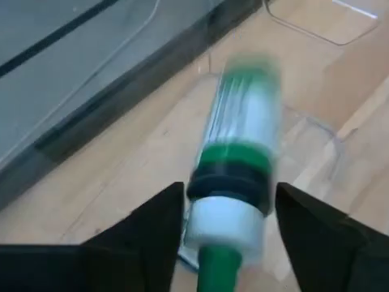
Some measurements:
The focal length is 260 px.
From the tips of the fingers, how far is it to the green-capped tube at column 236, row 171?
1.8 cm.
